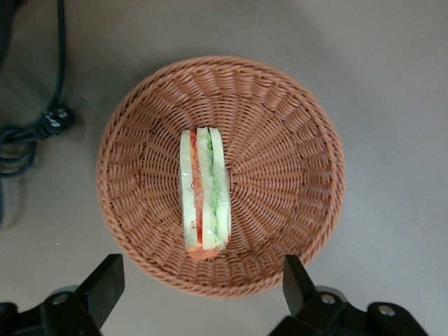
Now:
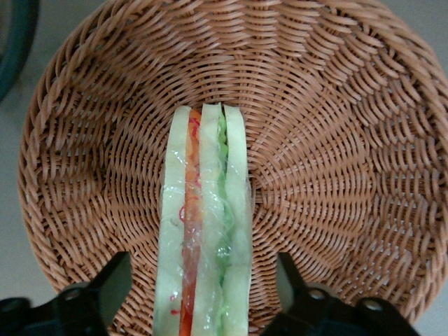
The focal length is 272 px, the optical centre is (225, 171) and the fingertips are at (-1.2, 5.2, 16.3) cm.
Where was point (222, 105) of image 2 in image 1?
[208, 128]
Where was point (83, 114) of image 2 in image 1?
[129, 139]
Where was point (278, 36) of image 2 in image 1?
[236, 87]
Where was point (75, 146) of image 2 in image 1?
[124, 158]
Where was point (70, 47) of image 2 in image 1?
[124, 105]
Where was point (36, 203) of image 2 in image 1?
[107, 192]
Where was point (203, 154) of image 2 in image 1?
[199, 155]
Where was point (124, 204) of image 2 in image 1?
[154, 192]
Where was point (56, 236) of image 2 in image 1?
[117, 212]
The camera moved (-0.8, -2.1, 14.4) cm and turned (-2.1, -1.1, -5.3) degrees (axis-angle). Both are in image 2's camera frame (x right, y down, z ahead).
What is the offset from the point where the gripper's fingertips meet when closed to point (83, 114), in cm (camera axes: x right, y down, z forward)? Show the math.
In image 1: (129, 139)
Lens distortion: small
Without the rotation = (129, 139) rotated by (2.1, 1.1, 5.3) degrees = (138, 121)
Parallax in x = 138 - 83 = 55 px
Pixels from centre = 138 - 225 = -87 px
Depth = (focal length · move right - pixels from centre · move ahead) / parallax = (272 · (-0.8) - (-87) · 14.4) / 55 = (-217.6 - (-1252.8)) / 55 = 1035.2 / 55 = 18.8 cm
Right of the camera ≈ -10.0 cm
Down from the camera ≈ -4.0 cm
Offset = (right, down, depth) - fingertips = (-10.0, -4.0, 18.8) - (-1.2, 5.2, 16.3) = (-8.8, -9.2, 2.5) cm
Between the fingers? no
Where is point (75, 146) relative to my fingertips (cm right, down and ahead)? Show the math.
In image 1: (124, 158)
Lens distortion: small
Without the rotation = (124, 158) rotated by (2.1, 1.1, 5.3) degrees = (132, 139)
Parallax in x = 132 - 75 = 57 px
Pixels from centre = 132 - 225 = -93 px
Depth = (focal length · move right - pixels from centre · move ahead) / parallax = (272 · (-0.8) - (-93) · 14.4) / 57 = (-217.6 - (-1339.2)) / 57 = 1121.6 / 57 = 19.7 cm
Right of the camera = (x - centre x) · depth / focal length = (75 - 225) · 19.7 / 272 = -10.9 cm
Down from the camera = (y - centre y) · depth / focal length = (146 - 171) · 19.7 / 272 = -1.8 cm
Offset = (right, down, depth) - fingertips = (-10.9, -1.8, 19.7) - (-1.2, 5.2, 16.3) = (-9.7, -7.0, 3.4) cm
Between the fingers? no
